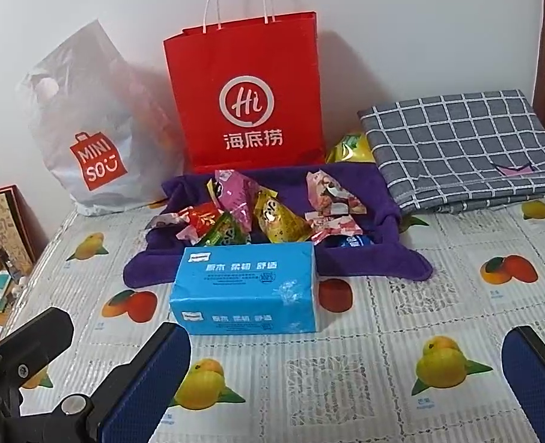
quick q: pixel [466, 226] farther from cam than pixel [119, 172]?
nope

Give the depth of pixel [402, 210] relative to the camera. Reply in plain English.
About 19.4 in from the camera.

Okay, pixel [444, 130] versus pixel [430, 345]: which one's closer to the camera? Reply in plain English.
Pixel [430, 345] is in front.

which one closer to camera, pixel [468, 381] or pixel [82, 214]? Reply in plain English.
It looks like pixel [468, 381] is nearer.

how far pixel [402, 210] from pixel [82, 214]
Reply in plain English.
The distance is about 22.3 in.

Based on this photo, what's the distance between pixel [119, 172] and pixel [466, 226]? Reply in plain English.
approx 21.4 in

